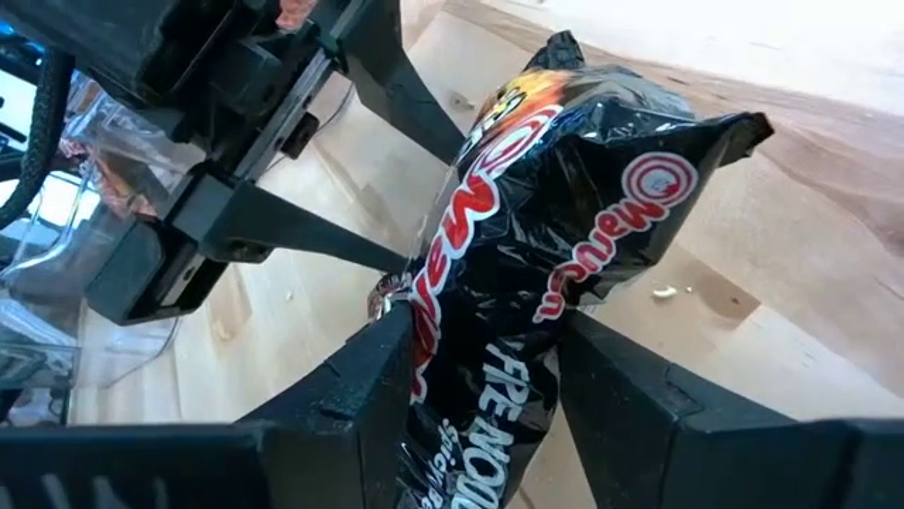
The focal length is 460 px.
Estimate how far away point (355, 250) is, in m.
0.18
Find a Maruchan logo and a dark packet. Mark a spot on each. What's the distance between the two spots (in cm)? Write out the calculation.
Maruchan logo: pixel (660, 174), depth ≈ 7.7 cm
Dark packet: pixel (588, 160), depth ≈ 8.1 cm
Gap across the image ≈ 1.1 cm
Depth gap = 8.1 − 7.7 = 0.4 cm
Straight-line distance = √(gap across the image² + depth gap²) = √(1.1² + 0.4²) = 1.2 cm
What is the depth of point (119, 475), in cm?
3.4
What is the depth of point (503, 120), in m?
0.10
